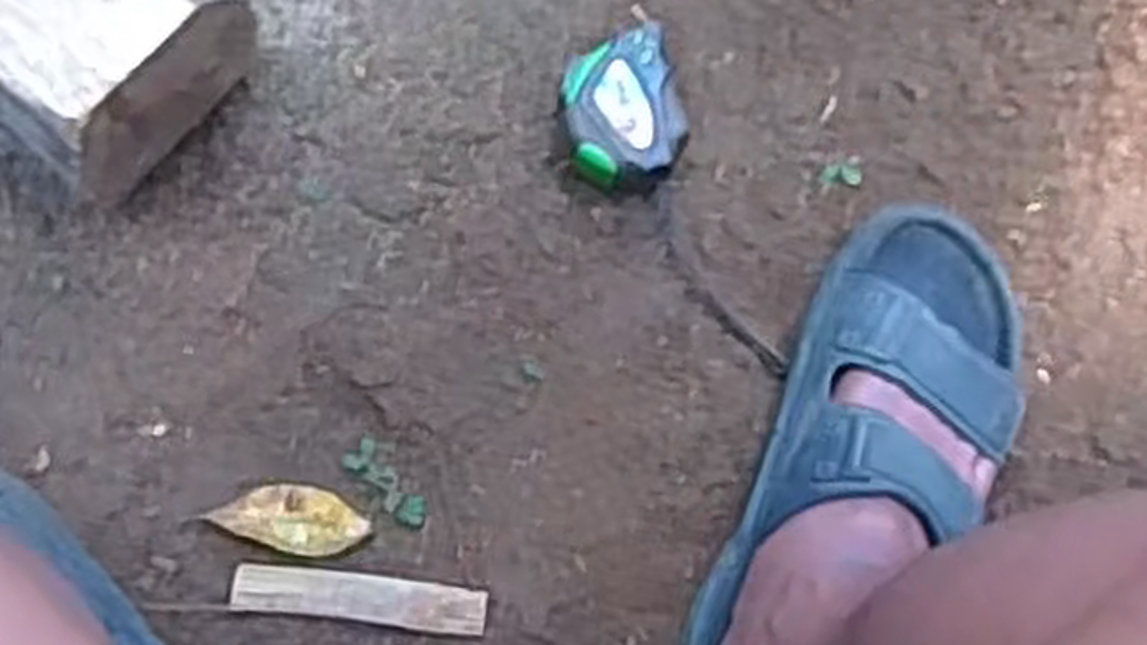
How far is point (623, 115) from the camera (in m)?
0.763
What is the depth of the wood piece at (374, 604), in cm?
81.4
